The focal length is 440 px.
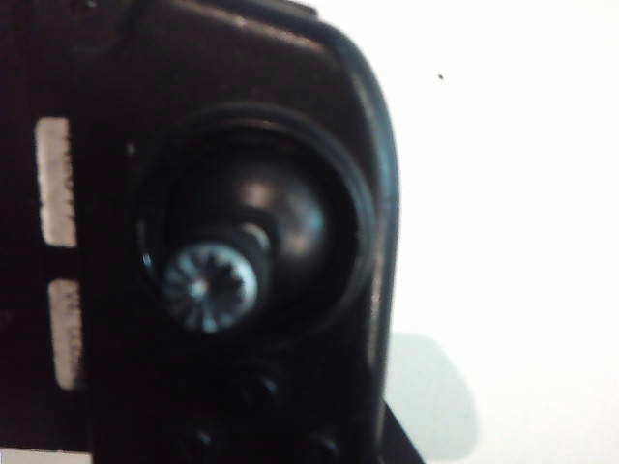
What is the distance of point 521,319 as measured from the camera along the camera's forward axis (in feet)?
0.342

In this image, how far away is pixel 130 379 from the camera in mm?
68

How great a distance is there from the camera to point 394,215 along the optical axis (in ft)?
0.208

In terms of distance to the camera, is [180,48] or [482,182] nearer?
[180,48]

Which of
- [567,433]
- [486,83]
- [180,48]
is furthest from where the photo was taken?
[567,433]

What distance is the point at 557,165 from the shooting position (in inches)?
3.68

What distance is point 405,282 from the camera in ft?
0.337

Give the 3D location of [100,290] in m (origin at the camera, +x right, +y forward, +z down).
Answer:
(-0.031, 0.065, 0.009)

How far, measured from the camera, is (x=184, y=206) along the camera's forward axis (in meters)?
0.062

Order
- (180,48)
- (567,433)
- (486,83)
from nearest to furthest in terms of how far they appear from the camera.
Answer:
(180,48) < (486,83) < (567,433)

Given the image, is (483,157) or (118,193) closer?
(118,193)

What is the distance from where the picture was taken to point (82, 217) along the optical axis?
0.207 feet

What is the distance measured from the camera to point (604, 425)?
0.366 ft

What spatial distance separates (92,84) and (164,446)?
5.4 cm

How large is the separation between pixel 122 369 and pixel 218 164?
3.5cm

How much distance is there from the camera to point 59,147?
6.3cm

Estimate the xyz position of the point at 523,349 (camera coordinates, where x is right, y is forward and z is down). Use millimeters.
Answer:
(50, 106, 29)

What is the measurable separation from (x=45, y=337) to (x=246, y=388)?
0.116 feet

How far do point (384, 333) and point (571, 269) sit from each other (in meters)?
0.059

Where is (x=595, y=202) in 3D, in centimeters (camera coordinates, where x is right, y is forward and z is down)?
(6.0, 9.5, -0.6)

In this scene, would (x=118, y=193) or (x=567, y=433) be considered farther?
(x=567, y=433)

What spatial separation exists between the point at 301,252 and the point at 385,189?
0.015 meters
